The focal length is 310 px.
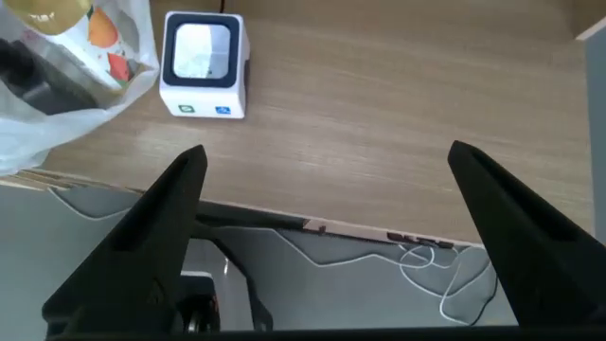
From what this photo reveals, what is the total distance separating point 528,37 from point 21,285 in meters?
1.462

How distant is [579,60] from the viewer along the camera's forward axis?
0.477m

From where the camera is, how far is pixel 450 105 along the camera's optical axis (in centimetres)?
44.1

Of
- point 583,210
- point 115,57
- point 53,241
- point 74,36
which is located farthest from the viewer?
point 53,241

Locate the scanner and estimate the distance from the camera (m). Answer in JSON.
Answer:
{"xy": [202, 64], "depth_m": 0.364}

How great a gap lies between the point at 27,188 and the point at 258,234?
31.53 inches

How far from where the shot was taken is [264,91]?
42.0cm

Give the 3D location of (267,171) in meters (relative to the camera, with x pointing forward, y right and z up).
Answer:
(0.399, -0.045, -0.002)

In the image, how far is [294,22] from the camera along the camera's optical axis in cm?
44.3

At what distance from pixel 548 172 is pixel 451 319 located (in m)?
0.867

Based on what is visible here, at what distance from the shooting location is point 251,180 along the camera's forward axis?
396mm

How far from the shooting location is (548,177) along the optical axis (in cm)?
43.7

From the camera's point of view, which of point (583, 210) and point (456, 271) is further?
point (456, 271)

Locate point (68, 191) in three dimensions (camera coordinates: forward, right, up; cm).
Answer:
(106.4, -81.4, -7.3)

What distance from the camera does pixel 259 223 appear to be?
1.115m

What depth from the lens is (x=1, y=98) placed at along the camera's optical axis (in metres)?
0.314

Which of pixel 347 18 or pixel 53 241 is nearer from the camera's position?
pixel 347 18

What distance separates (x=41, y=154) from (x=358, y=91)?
414 millimetres
